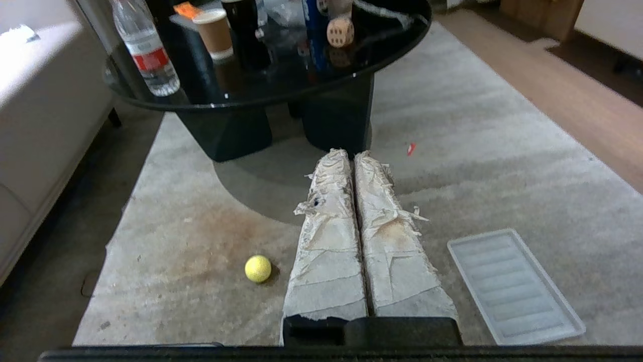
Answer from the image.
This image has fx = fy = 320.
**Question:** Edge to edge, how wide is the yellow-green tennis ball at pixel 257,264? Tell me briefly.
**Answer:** In reality, the yellow-green tennis ball at pixel 257,264 is 2.6 inches wide.

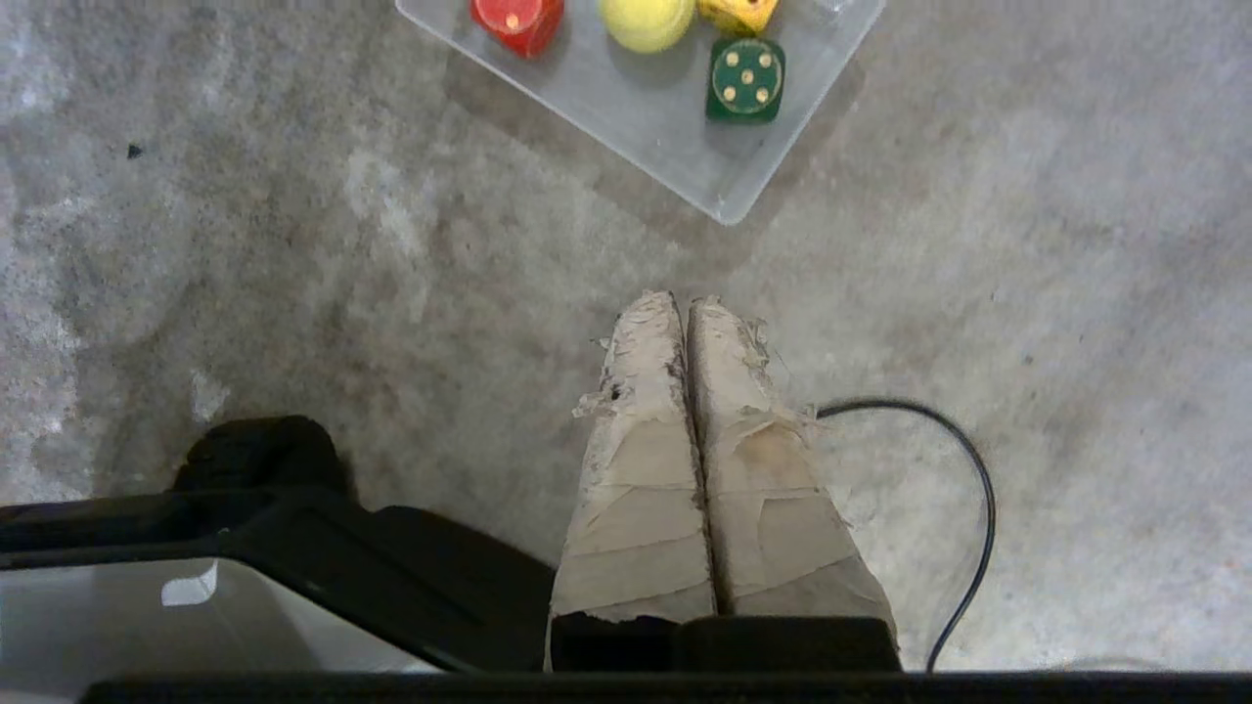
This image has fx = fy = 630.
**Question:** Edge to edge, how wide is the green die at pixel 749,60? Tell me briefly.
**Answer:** In reality, the green die at pixel 749,60 is 2.0 inches wide.

